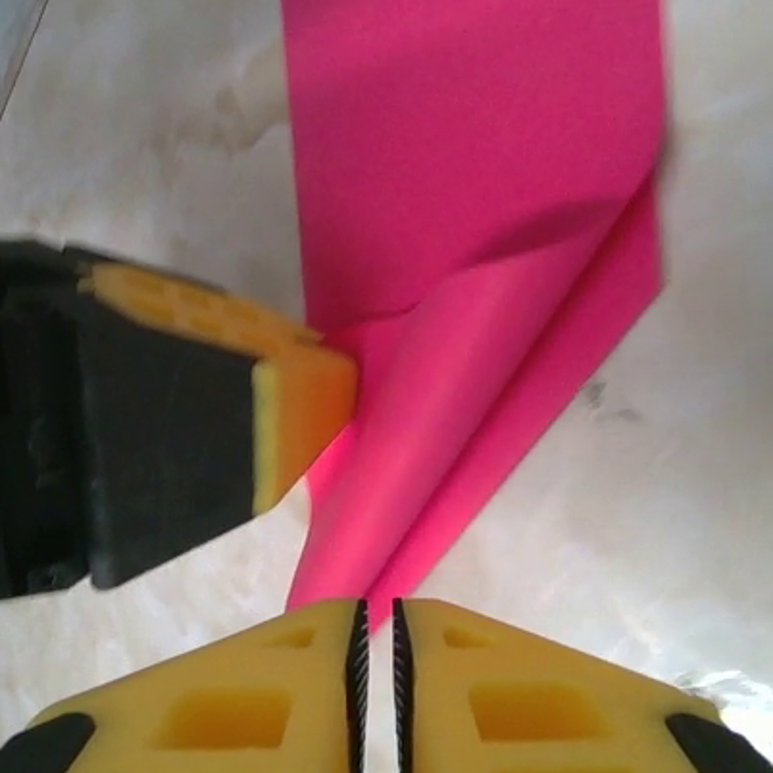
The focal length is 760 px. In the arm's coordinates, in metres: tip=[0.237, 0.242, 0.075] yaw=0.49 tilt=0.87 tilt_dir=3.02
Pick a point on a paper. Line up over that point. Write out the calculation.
Paper: pixel (473, 18)
Spot straight below the gripper: (626, 538)
Error right in the picture ~ -0.032 m
Error up in the picture ~ 0.106 m
Picture right, in the arm's axes = (cos(yaw), sin(yaw)) = (cos(0.49), sin(0.49)) = (0.882, 0.471)
Picture up, in the arm's axes = (-sin(yaw), cos(yaw)) = (-0.471, 0.882)
Move = error right * picture right + error up * picture up = -0.032 * (0.882, 0.471) + 0.106 * (-0.471, 0.882) = (-0.078, 0.078) m
New position = tip + move = (0.237, 0.242) + (-0.078, 0.078) = (0.159, 0.320) m
Length of the move = sqrt((-0.078)**2 + 0.078**2) = 0.110 m
Lined up before moving (within 0.02 m)? 0.110 >= 0.02, so no
